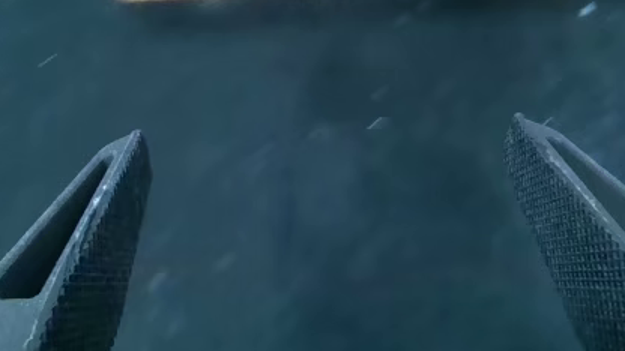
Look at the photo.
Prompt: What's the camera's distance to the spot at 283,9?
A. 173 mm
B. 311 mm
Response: B. 311 mm

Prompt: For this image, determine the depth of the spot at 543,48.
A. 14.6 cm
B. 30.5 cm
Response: B. 30.5 cm

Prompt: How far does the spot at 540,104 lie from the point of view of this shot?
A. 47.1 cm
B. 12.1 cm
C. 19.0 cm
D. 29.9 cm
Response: D. 29.9 cm

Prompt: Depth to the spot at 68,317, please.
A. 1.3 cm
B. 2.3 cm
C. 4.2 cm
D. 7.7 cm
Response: D. 7.7 cm

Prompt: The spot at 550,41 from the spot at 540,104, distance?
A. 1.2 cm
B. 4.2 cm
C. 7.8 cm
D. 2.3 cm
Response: B. 4.2 cm

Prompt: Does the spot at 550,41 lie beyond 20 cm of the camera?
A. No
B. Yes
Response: B. Yes

